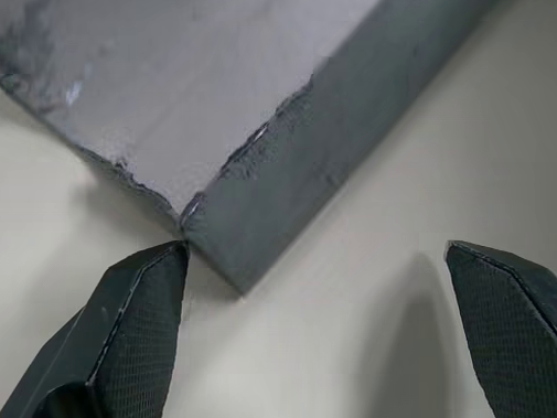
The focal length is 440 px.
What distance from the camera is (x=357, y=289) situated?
10.4cm

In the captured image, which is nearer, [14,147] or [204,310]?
[204,310]

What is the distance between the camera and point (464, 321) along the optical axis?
0.314 feet

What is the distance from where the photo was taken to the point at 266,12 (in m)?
0.102

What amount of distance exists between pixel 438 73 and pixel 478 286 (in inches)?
2.48

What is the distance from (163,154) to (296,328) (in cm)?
4.9

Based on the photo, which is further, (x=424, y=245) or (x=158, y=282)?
(x=424, y=245)

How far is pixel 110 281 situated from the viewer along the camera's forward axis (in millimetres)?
75

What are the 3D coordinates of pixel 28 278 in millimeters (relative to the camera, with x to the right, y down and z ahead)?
(-66, 18, 113)

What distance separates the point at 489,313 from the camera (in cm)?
8.4

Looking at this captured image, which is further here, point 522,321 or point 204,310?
point 204,310

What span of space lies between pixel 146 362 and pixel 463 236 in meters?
0.077

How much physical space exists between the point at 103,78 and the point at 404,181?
7.7 centimetres

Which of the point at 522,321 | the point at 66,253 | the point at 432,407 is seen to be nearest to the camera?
the point at 522,321

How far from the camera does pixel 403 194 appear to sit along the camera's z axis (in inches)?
4.35

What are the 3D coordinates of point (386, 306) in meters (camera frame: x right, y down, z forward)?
(0.025, 0.023, 0.101)

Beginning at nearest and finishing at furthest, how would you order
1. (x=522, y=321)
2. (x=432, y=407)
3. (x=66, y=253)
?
1. (x=522, y=321)
2. (x=432, y=407)
3. (x=66, y=253)

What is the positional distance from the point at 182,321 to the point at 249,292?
0.017 meters

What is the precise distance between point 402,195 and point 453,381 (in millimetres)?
45

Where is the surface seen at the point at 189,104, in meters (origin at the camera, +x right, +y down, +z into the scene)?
(-0.019, -0.022, 0.093)

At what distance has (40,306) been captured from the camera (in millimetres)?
110

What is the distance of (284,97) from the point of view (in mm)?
91

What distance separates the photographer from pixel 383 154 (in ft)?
0.373
